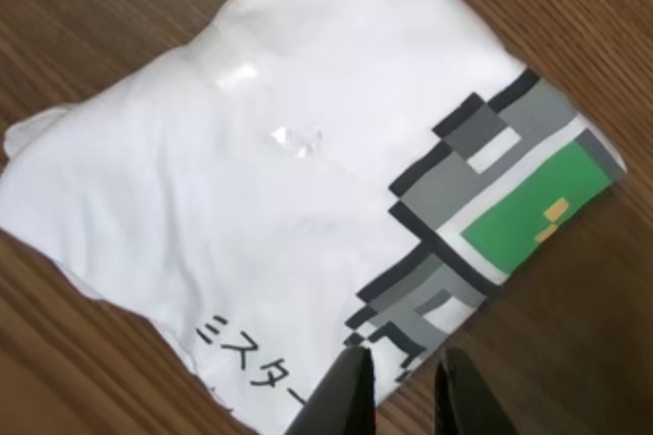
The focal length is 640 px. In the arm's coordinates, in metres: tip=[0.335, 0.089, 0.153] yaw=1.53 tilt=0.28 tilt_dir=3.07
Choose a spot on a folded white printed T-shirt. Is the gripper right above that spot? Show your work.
Folded white printed T-shirt: pixel (272, 170)
Going straight down, the gripper lands at: (404, 184)
Offset right in the image ~ -0.046 m
Offset up in the image ~ 0.005 m
Image right, in the arm's axes = (cos(yaw), sin(yaw)) = (cos(1.53), sin(1.53)) = (0.041, 0.999)
Image up, in the arm's axes = (-sin(yaw), cos(yaw)) = (-0.999, 0.041)
Move = offset right * image right + offset up * image up = -0.046 * (0.041, 0.999) + 0.005 * (-0.999, 0.041) = (-0.007, -0.046) m
New position = tip + move = (0.335, 0.089) + (-0.007, -0.046) = (0.328, 0.043) m
Distance to move = sqrt((-0.007)**2 + (-0.046)**2) = 0.047 m
Lined up (within 0.02 m)? 0.047 >= 0.02, so no
